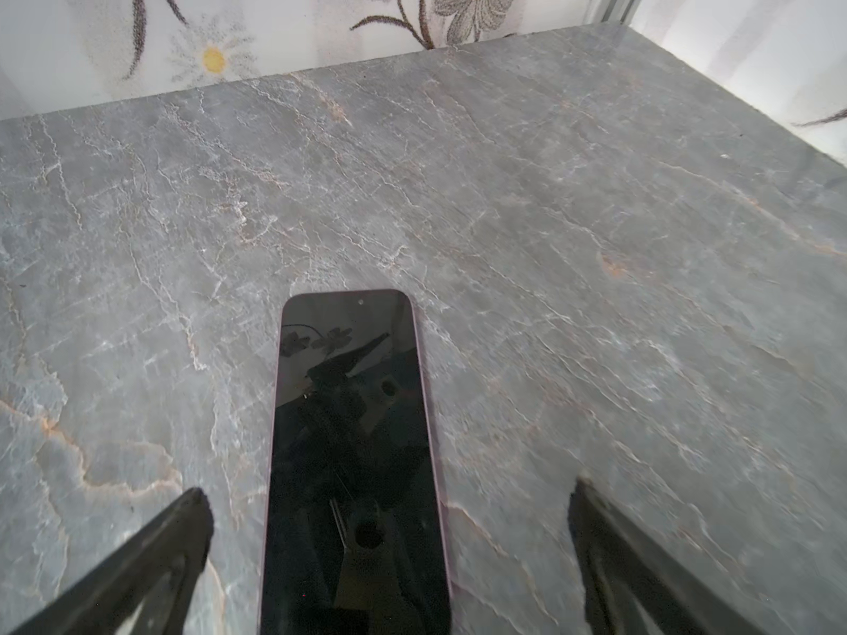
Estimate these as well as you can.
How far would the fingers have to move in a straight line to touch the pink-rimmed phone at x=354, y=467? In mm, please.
69
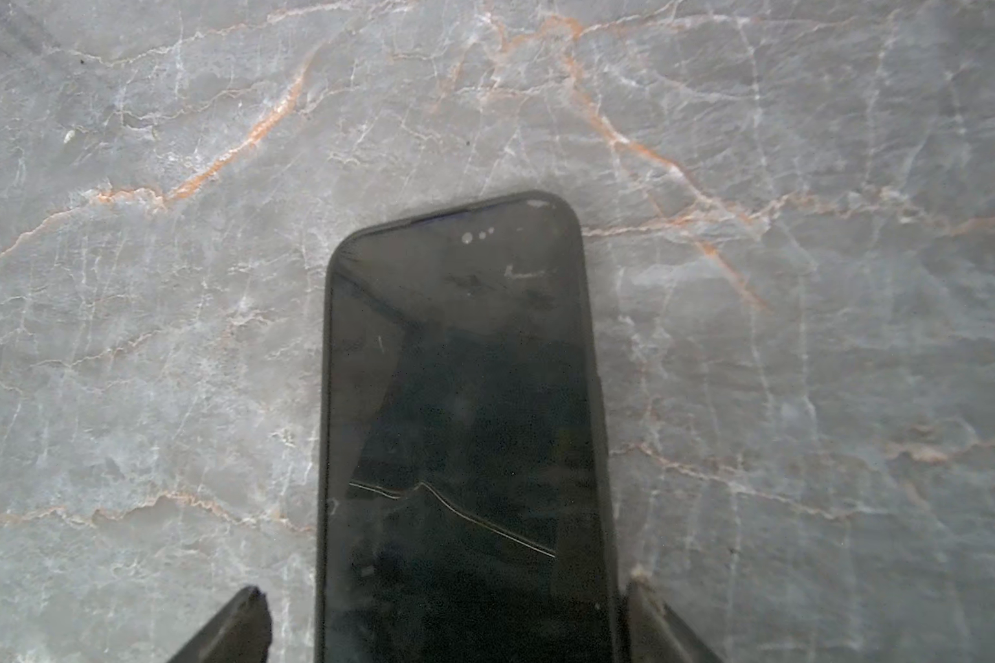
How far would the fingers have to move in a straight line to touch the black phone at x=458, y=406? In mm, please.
45
